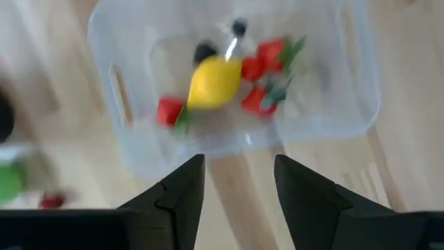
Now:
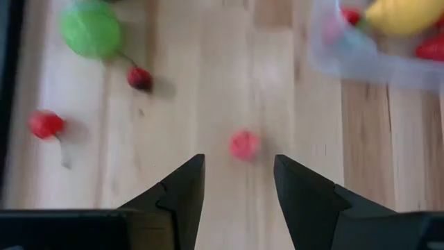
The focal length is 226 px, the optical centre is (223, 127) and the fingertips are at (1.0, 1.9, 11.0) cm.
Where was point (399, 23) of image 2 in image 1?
[212, 98]
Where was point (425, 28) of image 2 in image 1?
[235, 93]
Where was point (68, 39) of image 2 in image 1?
out of view
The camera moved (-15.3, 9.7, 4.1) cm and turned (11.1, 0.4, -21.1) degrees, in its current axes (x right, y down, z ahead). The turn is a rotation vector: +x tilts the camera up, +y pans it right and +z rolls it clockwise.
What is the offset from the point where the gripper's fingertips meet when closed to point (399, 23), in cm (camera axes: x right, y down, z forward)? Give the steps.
Same point in image 1: (212, 98)
Lens distortion: small
Corrected for the turn = (212, 98) rotated by (-11.1, -0.4, 21.1) degrees = (214, 139)
Shift in x = 214 − 399 = -185 px
Pixels from centre = 214 − 223 = -9 px
Depth = (focal length × move right − pixels from centre × move ahead) / shift = (226 × (-15.3) − (-9) × 4.1) / (-185) = (-3457.8 − (-36.9)) / (-185) = -3420.9 / (-185) = 18.5 cm
Right of the camera ≈ 14.7 cm
Down from the camera ≈ -8.6 cm
Offset = (right, down, depth) − fingertips = (14.7, -8.6, 18.5) − (1.0, 1.9, 11.0) = (13.7, -10.5, 7.5) cm
Between the fingers? no
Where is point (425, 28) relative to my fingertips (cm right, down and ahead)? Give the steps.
Same point in image 1: (235, 93)
Lens distortion: small
Corrected for the turn = (235, 93) rotated by (-11.1, -0.4, 21.1) degrees = (237, 142)
Shift in x = 237 − 425 = -188 px
Pixels from centre = 237 − 223 = 14 px
Depth = (focal length × move right − pixels from centre × move ahead) / shift = (226 × (-15.3) − 14 × 4.1) / (-188) = (-3457.8 − 57.4) / (-188) = -3515.2 / (-188) = 18.7 cm
Right of the camera ≈ 16.9 cm
Down from the camera ≈ -8.3 cm
Offset = (right, down, depth) − fingertips = (16.9, -8.3, 18.7) − (1.0, 1.9, 11.0) = (15.9, -10.2, 7.7) cm
Between the fingers? no
